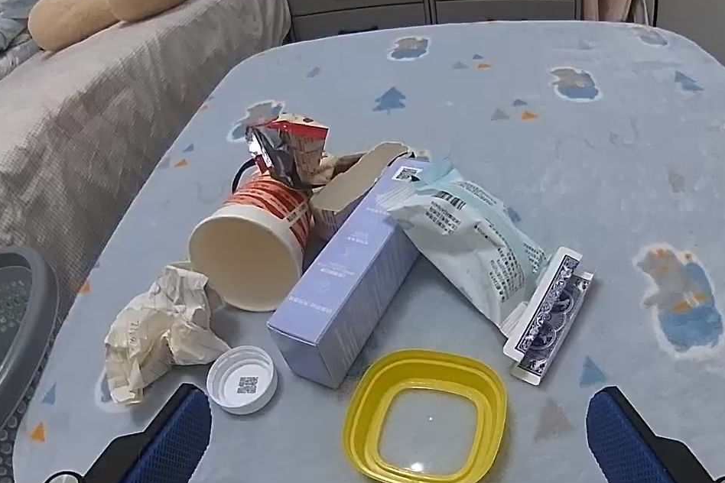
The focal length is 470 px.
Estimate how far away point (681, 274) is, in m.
0.262
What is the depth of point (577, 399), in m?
0.218
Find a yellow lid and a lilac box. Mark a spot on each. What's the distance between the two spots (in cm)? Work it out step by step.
Yellow lid: at (397, 372), depth ≈ 23.4 cm
Lilac box: at (320, 327), depth ≈ 21.7 cm
Gap in the image plane ≈ 4.4 cm
Depth gap = 23.4 − 21.7 = 1.7 cm
Straight-line distance = √(gap in the image plane² + depth gap²) = √(4.4² + 1.7²) = 4.7 cm
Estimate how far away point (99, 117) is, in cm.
65.0
